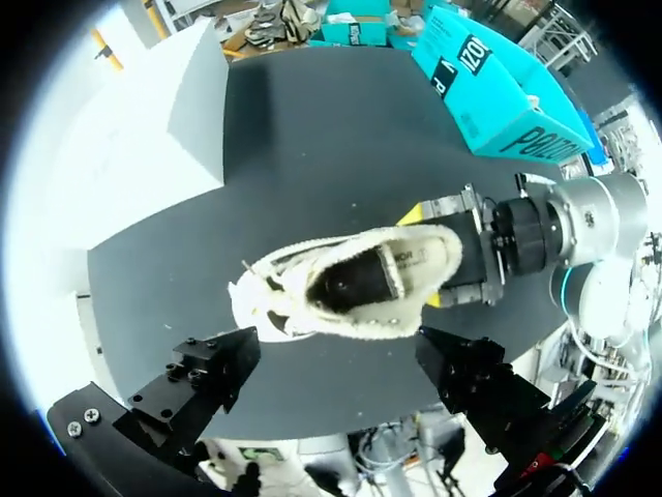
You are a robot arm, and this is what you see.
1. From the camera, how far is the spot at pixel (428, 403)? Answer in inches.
It's roughly 10.0 in from the lens.
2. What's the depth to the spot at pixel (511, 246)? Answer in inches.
Looks like 6.2 in.
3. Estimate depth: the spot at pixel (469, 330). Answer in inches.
Maybe 10.5 in.
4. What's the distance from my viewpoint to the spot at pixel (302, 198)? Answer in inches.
Roughly 10.4 in from the viewpoint.
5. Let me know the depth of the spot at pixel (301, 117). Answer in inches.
Looks like 10.8 in.
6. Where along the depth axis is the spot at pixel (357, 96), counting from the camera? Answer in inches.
Roughly 11.2 in from the viewpoint.
